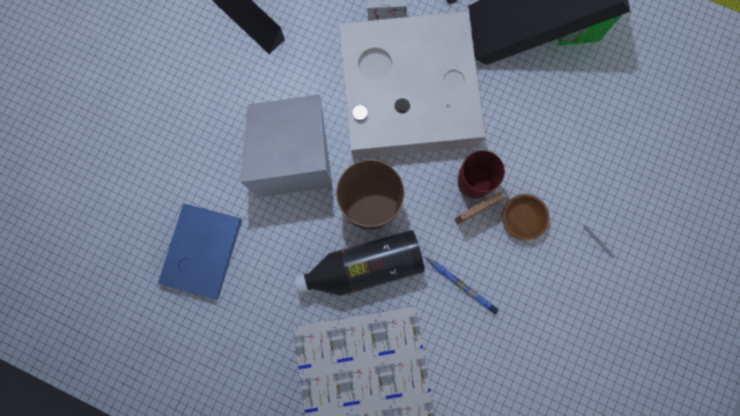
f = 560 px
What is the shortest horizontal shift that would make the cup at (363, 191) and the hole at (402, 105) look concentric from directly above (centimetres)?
15.4
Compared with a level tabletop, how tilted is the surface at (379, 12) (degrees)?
88
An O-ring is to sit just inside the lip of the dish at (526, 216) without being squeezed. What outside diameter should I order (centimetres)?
6.4
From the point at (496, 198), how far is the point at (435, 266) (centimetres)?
14.2
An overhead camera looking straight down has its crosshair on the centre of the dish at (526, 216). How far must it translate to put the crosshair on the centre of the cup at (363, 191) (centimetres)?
24.4
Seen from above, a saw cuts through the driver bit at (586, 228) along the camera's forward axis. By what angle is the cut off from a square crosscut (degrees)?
49
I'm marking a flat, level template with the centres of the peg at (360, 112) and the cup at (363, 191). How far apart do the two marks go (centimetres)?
13.2
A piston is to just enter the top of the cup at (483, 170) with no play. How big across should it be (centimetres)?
6.1
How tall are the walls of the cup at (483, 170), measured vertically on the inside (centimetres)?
8.0
